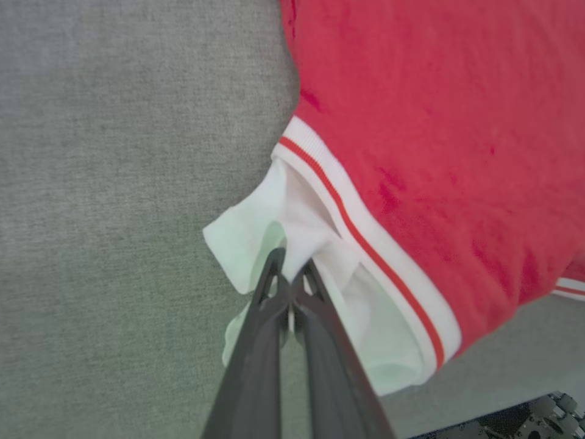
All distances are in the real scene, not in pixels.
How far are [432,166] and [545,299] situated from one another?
0.370 feet

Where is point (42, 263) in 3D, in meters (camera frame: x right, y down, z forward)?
(-0.104, 0.019, 0.122)

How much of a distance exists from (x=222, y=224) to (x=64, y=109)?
0.272ft

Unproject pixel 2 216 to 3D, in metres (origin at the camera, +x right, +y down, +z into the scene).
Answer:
(-0.120, -0.001, 0.118)

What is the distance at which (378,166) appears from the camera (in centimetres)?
14.1

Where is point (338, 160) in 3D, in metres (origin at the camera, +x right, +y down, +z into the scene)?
(0.020, -0.026, 0.132)

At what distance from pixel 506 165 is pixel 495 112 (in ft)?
0.10

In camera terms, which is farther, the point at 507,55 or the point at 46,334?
the point at 507,55

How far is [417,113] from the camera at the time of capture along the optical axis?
14.9cm

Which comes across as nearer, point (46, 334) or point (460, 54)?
point (46, 334)

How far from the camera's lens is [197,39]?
0.13m

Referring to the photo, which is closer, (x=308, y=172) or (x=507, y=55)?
(x=308, y=172)

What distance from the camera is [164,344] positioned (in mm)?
134

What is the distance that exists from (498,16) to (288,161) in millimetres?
154

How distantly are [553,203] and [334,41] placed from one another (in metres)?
0.15

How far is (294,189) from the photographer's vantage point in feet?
0.40

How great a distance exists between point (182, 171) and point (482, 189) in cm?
15.1

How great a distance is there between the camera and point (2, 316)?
0.12 m

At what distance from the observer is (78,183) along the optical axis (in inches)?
4.86

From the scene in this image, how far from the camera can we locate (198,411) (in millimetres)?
138

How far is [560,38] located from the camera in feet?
0.55
